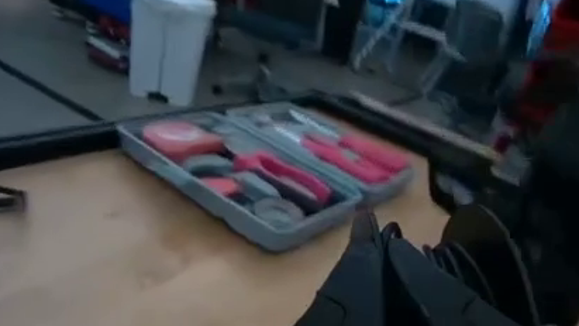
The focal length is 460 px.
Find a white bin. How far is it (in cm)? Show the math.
Location: (173, 13)
Endpoints: (131, 35), (202, 53)
Size in the image = sqrt((202 - 131)^2 + (53 - 35)^2) = 73 px
True size: about 38.4 cm
Distance = focal length * true size / size in the image = 460 * 38.4 / 73 = 242.0 cm
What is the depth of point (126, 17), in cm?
279.8
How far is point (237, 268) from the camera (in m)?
0.313
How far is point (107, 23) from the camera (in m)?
2.974
